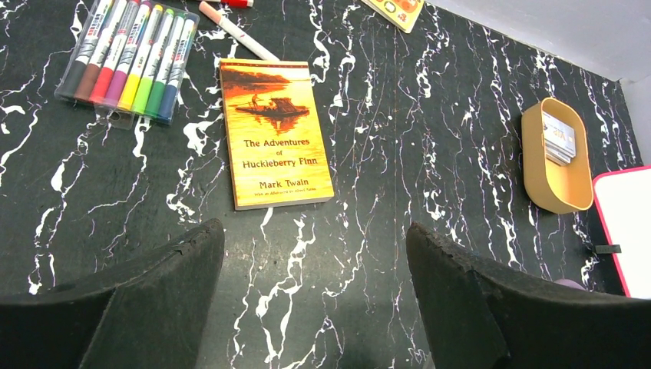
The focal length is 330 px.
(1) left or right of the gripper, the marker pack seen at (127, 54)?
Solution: For the marker pack seen at (127, 54), it's left.
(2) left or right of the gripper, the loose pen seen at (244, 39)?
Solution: For the loose pen seen at (244, 39), it's left.
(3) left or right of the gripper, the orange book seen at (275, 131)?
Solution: For the orange book seen at (275, 131), it's left.
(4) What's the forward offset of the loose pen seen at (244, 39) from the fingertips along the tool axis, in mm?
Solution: Around 320 millimetres forward.
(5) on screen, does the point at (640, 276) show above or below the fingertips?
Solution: The point at (640, 276) appears below the fingertips in the image.
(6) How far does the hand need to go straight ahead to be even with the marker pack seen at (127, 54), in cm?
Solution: Roughly 24.7 centimetres.
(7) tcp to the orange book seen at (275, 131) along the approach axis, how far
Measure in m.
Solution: I'd say 0.206 metres.
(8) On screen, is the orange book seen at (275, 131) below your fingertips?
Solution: No.
